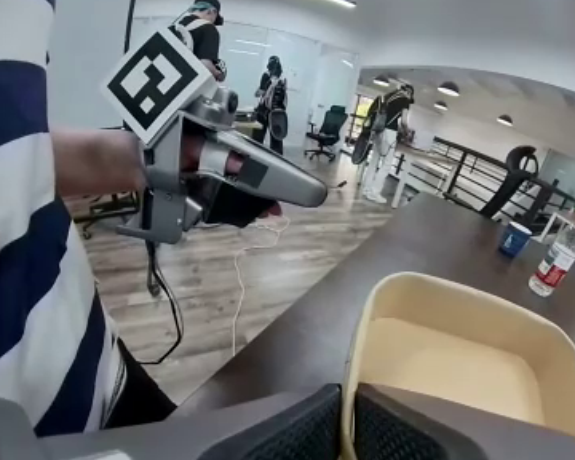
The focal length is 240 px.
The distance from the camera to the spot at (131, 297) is 131 centimeters.
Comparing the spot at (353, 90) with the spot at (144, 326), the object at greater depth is the spot at (353, 90).
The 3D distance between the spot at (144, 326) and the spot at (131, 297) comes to 24 centimeters.
